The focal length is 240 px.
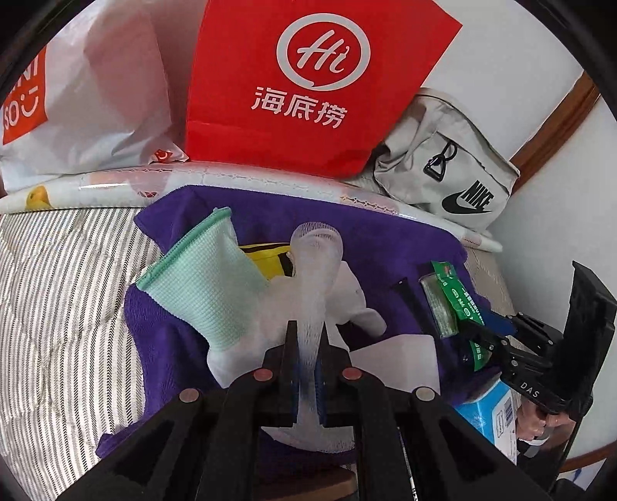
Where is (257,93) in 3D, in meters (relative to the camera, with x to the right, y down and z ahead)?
(-0.045, -0.165, 0.177)

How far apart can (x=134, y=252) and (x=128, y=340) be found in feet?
0.241

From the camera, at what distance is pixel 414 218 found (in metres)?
0.271

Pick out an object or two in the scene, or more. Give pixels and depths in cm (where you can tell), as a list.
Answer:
- white Miniso plastic bag (77, 88)
- blue box (490, 416)
- rolled sheet (247, 181): 19.3 cm
- white foam net sleeve (316, 262)
- purple towel (370, 235): 24.1 cm
- white sponge block (401, 358): 12.1 cm

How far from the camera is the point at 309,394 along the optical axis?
0.325 feet

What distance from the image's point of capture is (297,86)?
175mm

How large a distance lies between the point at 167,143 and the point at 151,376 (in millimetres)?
235

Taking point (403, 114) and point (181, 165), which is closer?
point (181, 165)

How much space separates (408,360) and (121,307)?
200 millimetres

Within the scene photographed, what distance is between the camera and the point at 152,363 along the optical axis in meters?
0.107

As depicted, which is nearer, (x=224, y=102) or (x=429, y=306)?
(x=224, y=102)

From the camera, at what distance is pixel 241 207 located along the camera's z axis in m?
0.185

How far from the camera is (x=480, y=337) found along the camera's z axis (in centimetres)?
16.9

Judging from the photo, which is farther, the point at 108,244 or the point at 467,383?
the point at 467,383

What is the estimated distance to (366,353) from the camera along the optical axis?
4.95 inches

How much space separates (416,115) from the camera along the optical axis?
239 millimetres

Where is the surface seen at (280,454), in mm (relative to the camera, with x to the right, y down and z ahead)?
(-16, 117, 114)

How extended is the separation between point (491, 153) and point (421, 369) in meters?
0.370
